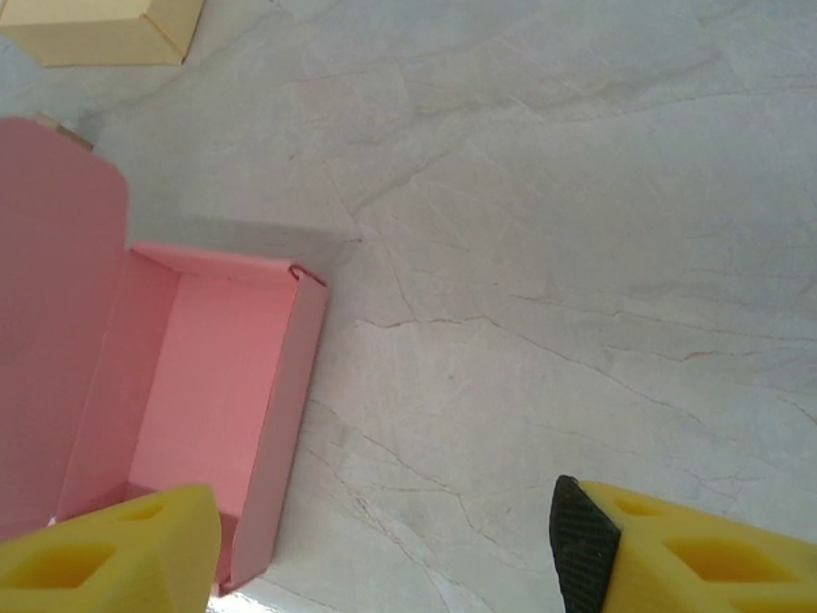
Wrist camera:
Input: Report the horizontal and vertical correction that brings the gripper in line with the yellow box at pixel (68, 22).
a: 21.9 cm to the left, then 8.9 cm up
b: 21.9 cm to the right, then 8.9 cm up
c: 21.9 cm to the right, then 8.9 cm down
d: 21.9 cm to the left, then 8.9 cm down
Output: a
Input: The gripper needs to line up with the pink box at pixel (117, 374); what side-to-side move does that take?
a: 14.4 cm to the right
b: 14.4 cm to the left
Output: b
Input: How far forward along the approach axis does the pink box at pixel (117, 374) sit relative to the gripper's fingertips?
a: 36.2 cm
b: 17.5 cm
c: 74.9 cm
Output: b
Input: Robot, how far forward along the approach axis is the yellow box at pixel (68, 22) from your fingertips?
a: 35.0 cm
b: 61.9 cm
Output: a
